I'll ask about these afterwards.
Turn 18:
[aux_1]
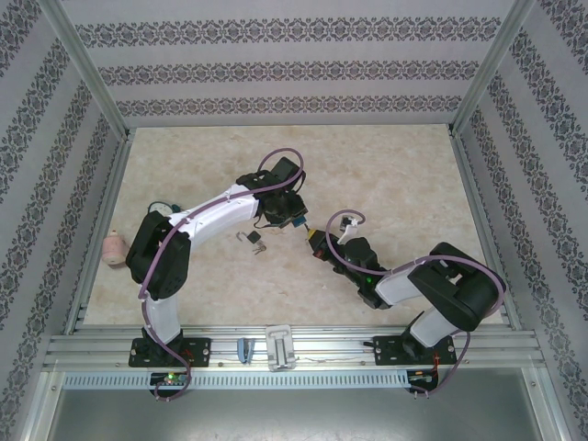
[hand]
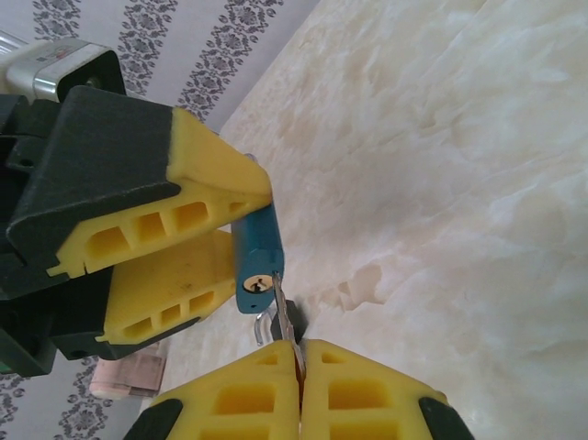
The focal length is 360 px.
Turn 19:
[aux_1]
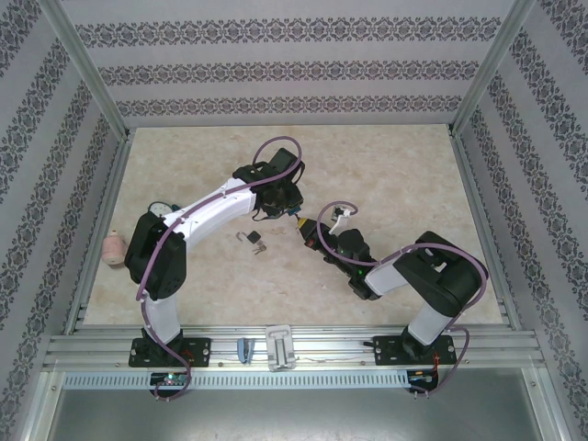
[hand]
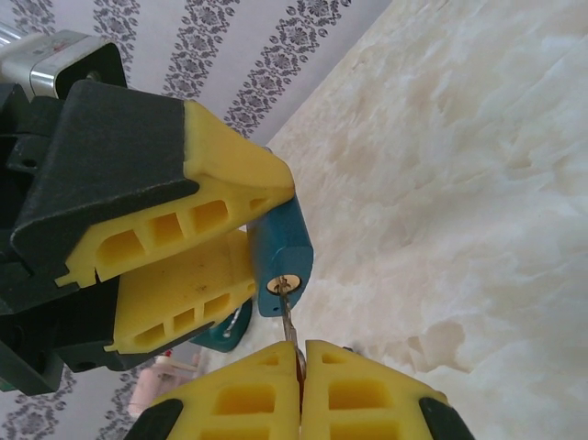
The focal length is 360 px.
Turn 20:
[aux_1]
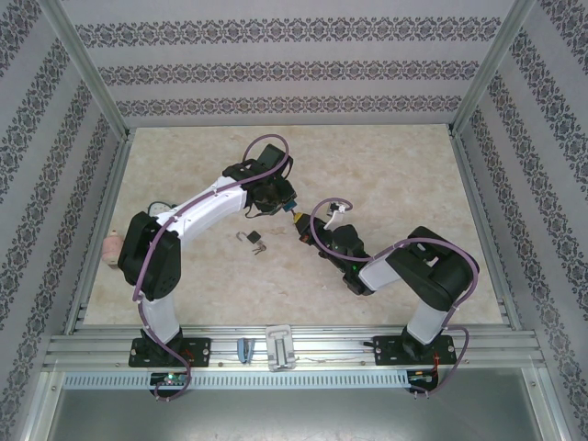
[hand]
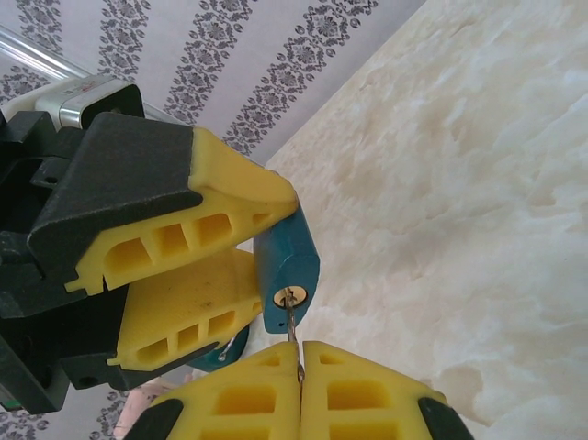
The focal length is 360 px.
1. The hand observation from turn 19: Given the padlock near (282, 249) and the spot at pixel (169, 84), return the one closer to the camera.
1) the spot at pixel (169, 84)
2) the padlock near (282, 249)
2
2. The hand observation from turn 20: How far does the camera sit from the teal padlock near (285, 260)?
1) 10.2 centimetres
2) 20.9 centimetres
1
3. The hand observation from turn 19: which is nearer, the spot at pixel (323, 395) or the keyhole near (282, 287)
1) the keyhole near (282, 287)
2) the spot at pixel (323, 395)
2
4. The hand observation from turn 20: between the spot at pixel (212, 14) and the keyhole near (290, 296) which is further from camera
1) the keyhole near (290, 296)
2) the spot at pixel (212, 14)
2
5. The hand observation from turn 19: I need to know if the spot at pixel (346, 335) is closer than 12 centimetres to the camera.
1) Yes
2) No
2
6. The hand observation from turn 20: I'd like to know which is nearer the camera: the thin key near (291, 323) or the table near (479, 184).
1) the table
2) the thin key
2
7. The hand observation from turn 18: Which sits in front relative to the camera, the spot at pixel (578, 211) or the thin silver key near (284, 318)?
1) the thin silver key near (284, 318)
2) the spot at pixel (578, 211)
1
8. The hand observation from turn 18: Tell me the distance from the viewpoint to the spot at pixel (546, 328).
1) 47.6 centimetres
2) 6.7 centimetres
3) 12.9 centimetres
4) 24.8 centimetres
3
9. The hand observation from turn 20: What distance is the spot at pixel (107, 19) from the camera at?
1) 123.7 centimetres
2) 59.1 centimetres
2
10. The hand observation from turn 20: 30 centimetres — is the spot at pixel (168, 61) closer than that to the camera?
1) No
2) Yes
1
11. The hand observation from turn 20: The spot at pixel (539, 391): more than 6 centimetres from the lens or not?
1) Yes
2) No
1
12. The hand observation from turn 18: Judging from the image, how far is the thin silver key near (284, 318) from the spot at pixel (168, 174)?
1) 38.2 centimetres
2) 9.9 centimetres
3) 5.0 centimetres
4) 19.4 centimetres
3
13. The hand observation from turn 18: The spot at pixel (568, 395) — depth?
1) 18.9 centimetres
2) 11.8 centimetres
2
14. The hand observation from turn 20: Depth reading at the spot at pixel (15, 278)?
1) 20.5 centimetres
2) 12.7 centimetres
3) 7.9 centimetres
3
